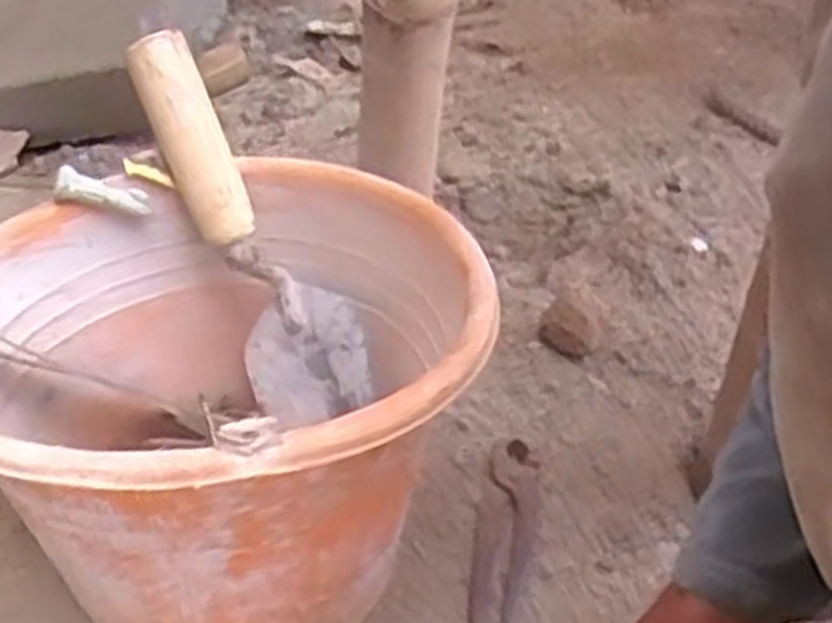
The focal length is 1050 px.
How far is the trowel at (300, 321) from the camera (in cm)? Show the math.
Edges: (172, 31), (323, 422)
Physical span ≈ 24.0 cm
Span in pixels = sqrt((323 - 172)^2 + (422 - 31)^2) = 419 px
Distance from the camera = focal length * physical span / span in pixels = 1050 * 24.0 / 419 = 60.1 cm
